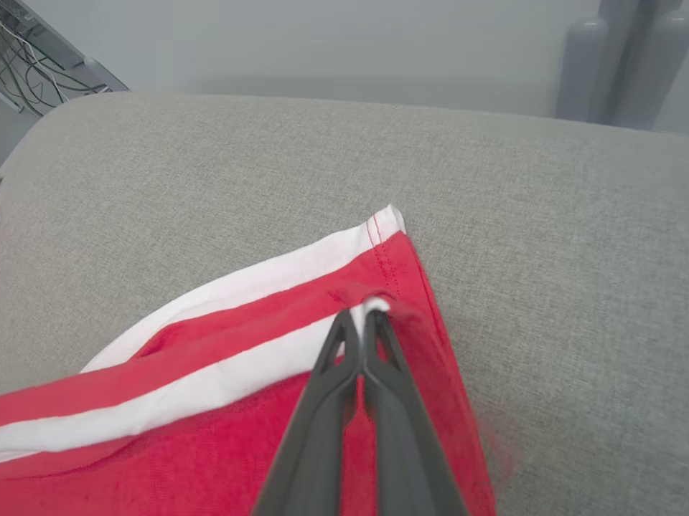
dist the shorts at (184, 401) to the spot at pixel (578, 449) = 19.1 centimetres.
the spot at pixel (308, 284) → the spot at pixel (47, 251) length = 26.8 centimetres.
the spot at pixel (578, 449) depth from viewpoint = 15.2 centimetres.
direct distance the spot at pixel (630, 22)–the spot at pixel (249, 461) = 49.8 centimetres.
